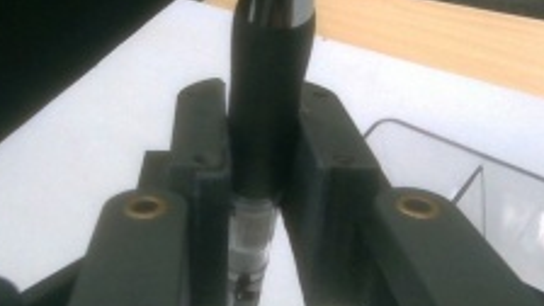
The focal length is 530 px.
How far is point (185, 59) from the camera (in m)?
0.488
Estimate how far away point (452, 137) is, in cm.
32.9
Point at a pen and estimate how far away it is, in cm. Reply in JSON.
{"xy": [273, 27], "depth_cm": 7.7}
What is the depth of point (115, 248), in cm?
6.2
